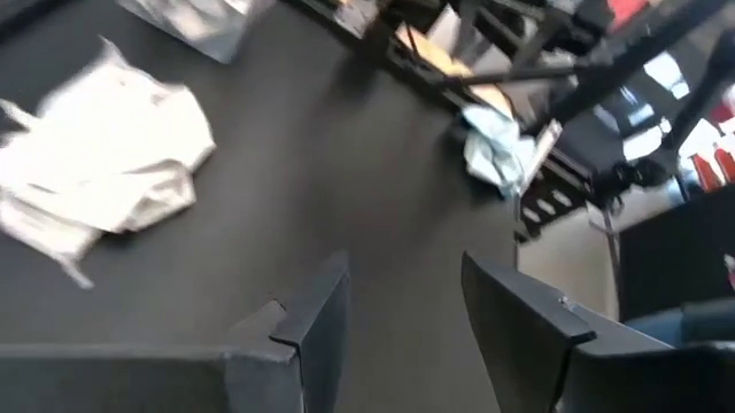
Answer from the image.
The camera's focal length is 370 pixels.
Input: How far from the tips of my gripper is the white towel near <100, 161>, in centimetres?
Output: 34.9 centimeters
